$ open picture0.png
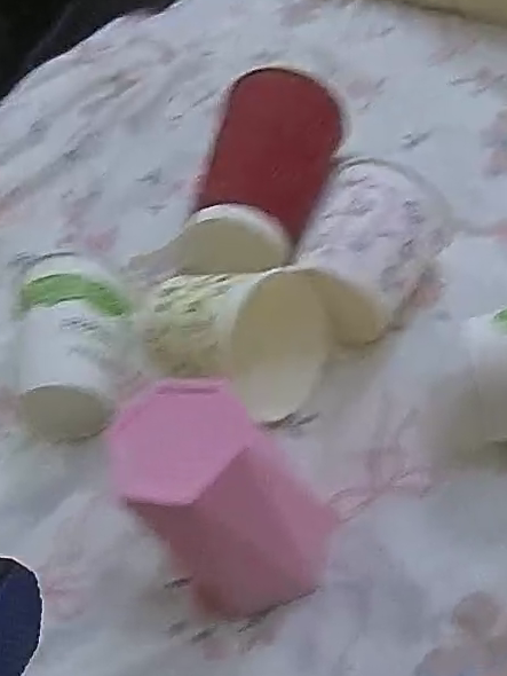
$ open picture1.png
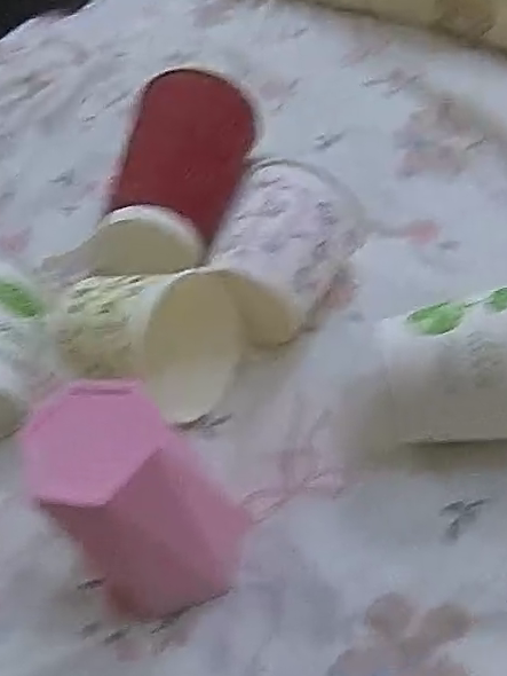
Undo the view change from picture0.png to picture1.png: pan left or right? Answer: Left
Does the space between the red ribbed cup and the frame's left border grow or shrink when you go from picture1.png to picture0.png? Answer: Grow
